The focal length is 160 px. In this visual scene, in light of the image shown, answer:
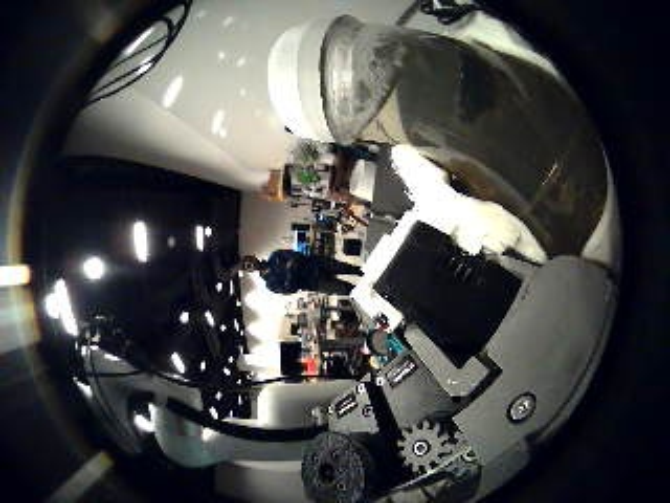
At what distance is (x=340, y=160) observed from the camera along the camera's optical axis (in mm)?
1321

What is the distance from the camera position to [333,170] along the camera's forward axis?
1.377 meters

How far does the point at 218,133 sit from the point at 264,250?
18.217 feet

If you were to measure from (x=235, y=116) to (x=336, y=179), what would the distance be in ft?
3.276

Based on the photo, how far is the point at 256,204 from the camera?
6039mm

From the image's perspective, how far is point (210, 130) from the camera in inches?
41.28

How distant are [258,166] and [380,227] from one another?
2.543 m

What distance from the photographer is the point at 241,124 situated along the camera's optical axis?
102.2 cm

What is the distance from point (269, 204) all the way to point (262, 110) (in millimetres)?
5689

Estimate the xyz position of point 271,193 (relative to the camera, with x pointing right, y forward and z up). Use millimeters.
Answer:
(-968, 2367, 860)

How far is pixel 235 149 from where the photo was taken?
5.224ft

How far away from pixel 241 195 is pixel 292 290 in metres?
6.072

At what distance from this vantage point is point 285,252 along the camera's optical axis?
166.5 centimetres

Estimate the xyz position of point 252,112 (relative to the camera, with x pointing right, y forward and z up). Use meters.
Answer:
(-0.584, 0.856, 0.991)

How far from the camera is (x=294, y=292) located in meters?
1.626

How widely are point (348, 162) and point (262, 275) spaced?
136.7 centimetres

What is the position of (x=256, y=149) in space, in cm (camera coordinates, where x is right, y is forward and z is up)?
(-91.1, 162.2, 118.1)

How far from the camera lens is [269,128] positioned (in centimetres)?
112.9
